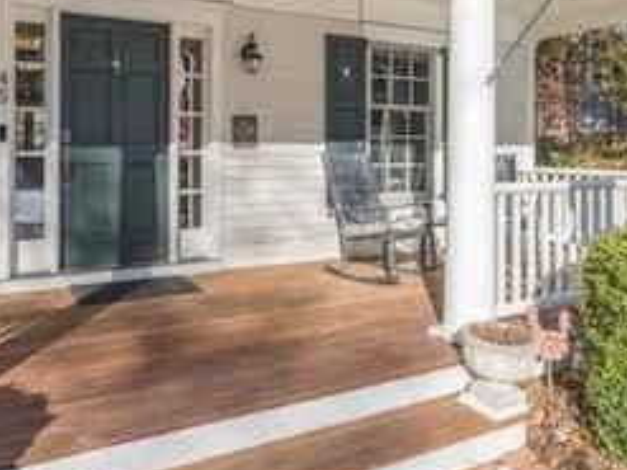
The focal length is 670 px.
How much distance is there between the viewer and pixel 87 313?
4331 mm

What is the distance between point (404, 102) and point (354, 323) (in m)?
3.15

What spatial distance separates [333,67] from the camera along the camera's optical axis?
6.00 metres

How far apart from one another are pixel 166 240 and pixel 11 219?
1197mm

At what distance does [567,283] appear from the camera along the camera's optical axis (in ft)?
16.3

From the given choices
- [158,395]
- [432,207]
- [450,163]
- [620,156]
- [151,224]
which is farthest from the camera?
[620,156]

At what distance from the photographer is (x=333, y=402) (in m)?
3.17

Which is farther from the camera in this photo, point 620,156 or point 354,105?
point 620,156

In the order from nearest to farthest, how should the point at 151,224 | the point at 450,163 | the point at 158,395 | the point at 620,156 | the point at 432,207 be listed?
the point at 158,395 < the point at 450,163 < the point at 151,224 < the point at 432,207 < the point at 620,156

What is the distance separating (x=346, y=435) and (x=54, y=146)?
3083mm

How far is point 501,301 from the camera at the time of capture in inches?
173

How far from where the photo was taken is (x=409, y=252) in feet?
21.8

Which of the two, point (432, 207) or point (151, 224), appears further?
point (432, 207)

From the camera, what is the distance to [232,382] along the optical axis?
331 centimetres

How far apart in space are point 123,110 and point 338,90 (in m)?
2.03

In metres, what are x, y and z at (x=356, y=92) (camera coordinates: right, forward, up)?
(0.39, 6.18, 1.36)

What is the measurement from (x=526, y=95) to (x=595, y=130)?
22.6 ft

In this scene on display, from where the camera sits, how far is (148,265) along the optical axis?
531 centimetres

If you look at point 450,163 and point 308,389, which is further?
point 450,163

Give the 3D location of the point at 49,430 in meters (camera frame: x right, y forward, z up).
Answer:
(-1.07, 2.75, -0.76)

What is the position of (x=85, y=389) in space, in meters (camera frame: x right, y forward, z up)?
(-1.07, 3.15, -0.69)

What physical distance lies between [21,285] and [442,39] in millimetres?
4628

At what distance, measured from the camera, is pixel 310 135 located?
598 centimetres
